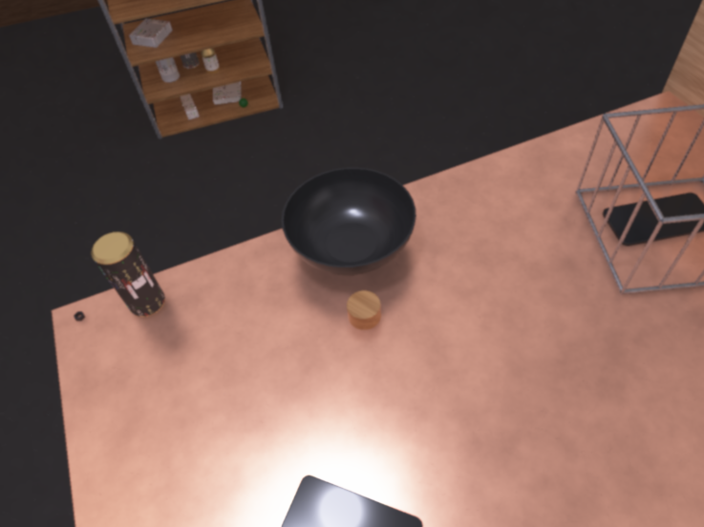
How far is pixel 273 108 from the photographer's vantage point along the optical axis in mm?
2393

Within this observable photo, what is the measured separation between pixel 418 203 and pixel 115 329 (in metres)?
0.50

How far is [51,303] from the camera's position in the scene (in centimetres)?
183.9

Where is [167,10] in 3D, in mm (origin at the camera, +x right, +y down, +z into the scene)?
(-643, -883, 1960)

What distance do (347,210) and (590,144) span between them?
1.485ft

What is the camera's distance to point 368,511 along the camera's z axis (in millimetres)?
622

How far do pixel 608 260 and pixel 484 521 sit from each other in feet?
1.38

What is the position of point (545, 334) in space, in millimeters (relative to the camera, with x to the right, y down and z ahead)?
(264, 97, 751)

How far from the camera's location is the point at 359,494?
2.084 feet

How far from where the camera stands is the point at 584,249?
834mm

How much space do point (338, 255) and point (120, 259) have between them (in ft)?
1.01

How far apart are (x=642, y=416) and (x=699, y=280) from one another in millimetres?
229

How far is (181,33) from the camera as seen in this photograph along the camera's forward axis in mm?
2168

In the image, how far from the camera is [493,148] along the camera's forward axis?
7.065 ft

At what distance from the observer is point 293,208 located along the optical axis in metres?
0.86

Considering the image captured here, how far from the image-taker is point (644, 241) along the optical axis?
2.717 feet

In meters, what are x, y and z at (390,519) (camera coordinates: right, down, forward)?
(0.043, 0.284, 0.615)
